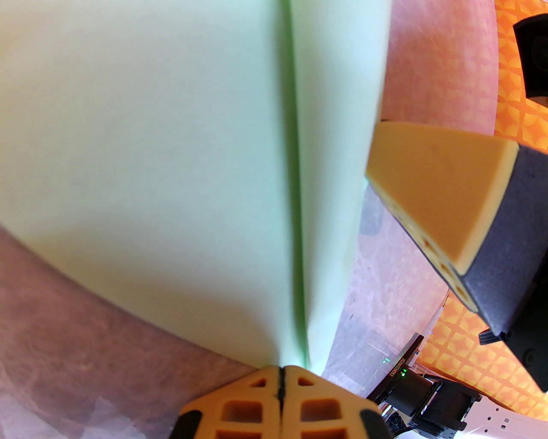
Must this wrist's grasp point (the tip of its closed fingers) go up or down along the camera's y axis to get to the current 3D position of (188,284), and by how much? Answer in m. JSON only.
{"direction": "up", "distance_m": 0.035}

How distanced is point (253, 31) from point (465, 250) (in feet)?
0.199

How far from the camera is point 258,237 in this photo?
60 millimetres

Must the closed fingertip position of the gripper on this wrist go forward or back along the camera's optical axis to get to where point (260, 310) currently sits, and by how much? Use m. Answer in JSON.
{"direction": "back", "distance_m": 0.021}

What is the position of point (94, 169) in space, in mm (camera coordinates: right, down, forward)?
(-25, -8, 34)

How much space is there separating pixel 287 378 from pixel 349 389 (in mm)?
158

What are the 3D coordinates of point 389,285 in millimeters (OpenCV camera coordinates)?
(64, 30, 144)

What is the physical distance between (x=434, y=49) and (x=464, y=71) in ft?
0.245

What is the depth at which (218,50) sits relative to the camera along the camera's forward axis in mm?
39

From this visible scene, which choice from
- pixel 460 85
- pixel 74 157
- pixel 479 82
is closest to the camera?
pixel 74 157

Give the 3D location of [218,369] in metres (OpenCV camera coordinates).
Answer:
(-0.014, 0.038, 0.070)

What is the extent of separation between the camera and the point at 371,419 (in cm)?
5.6

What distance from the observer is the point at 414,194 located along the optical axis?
6.1cm

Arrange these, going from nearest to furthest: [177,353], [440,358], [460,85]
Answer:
[177,353] < [460,85] < [440,358]

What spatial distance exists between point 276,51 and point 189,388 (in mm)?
80

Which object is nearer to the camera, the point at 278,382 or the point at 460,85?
the point at 278,382

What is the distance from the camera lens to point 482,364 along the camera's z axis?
1.601 feet

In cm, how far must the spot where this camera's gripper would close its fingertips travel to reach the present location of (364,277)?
5.5

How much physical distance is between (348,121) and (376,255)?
6.8 cm

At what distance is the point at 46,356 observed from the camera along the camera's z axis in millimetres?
35

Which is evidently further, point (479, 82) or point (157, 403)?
point (479, 82)

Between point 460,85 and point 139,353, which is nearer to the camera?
point 139,353

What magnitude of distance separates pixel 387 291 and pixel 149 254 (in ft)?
0.440

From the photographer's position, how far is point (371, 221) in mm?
97

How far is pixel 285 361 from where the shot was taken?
92 millimetres

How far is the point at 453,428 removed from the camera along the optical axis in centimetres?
23.2

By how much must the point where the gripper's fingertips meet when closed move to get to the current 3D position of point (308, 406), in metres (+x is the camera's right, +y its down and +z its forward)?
(0.016, 0.004, -0.023)
